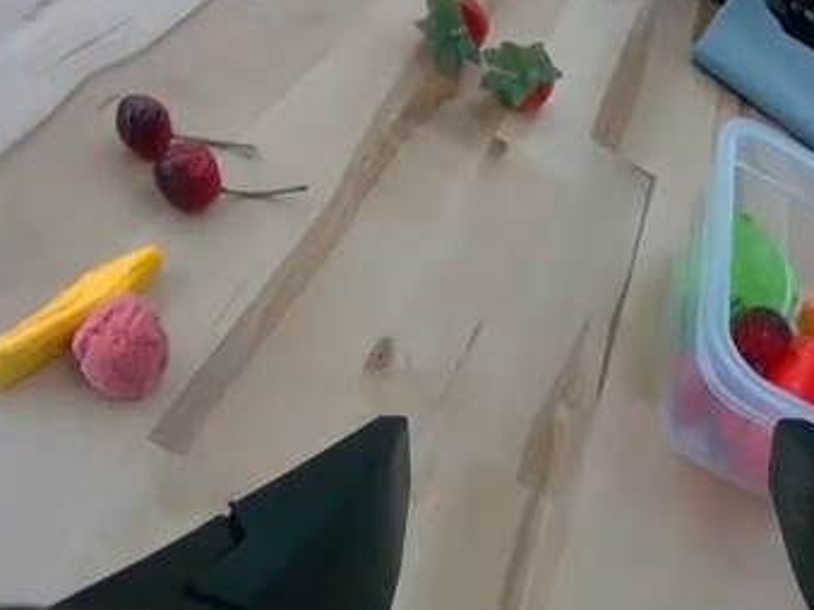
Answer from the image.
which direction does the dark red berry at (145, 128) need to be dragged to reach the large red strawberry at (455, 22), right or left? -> Right
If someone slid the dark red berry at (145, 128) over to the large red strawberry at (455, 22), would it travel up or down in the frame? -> Up
